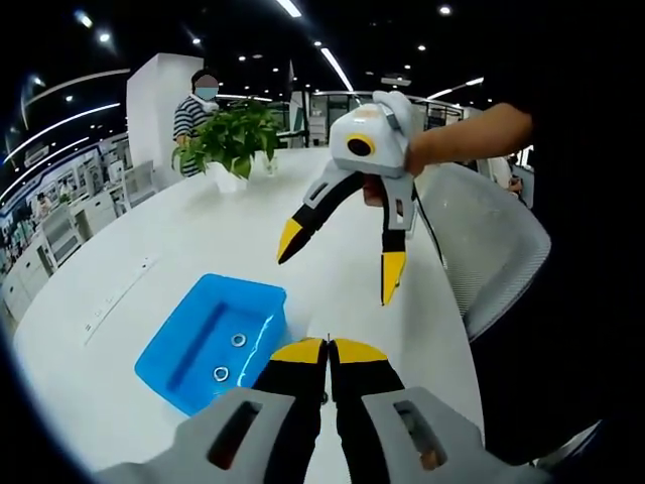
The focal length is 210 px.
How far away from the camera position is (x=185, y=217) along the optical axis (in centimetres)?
54.4

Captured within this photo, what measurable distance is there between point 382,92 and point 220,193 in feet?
2.35

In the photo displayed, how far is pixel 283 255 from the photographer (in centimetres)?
22.7

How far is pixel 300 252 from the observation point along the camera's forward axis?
1.267 feet

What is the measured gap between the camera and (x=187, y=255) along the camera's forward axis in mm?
375

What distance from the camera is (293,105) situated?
69.77 inches

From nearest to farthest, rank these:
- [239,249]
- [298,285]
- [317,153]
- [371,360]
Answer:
[371,360], [298,285], [239,249], [317,153]

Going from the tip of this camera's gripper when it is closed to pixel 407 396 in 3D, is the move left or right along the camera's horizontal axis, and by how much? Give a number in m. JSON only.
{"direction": "right", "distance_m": 0.022}

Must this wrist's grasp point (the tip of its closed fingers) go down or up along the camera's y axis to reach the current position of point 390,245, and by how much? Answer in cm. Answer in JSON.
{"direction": "up", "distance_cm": 5.5}

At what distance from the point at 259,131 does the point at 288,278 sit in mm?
516

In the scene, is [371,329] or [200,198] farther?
[200,198]

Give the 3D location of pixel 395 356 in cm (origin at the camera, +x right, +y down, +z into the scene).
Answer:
(7.7, 12.9, 20.6)

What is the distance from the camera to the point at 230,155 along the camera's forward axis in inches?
23.18

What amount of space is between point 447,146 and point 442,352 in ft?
0.85

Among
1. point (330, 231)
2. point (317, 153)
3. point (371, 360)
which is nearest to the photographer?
point (371, 360)

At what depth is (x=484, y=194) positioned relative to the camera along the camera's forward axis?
0.34 metres

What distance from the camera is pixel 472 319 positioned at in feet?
0.74

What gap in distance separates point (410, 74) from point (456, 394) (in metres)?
5.77

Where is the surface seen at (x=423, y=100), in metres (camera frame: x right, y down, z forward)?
(2.681, -3.916, 4.475)

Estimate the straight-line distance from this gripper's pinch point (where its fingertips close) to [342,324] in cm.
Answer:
14.3

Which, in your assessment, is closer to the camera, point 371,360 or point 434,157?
point 371,360

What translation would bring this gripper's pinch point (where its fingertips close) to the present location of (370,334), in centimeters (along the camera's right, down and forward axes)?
(4.9, 5.2, 12.0)

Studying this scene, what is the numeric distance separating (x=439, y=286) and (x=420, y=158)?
0.646 ft

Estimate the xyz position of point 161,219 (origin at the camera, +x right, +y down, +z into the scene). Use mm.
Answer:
(-545, -75, 546)

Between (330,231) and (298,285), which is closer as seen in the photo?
(298,285)

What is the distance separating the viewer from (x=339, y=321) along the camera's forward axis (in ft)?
0.84

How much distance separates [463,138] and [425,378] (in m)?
0.29
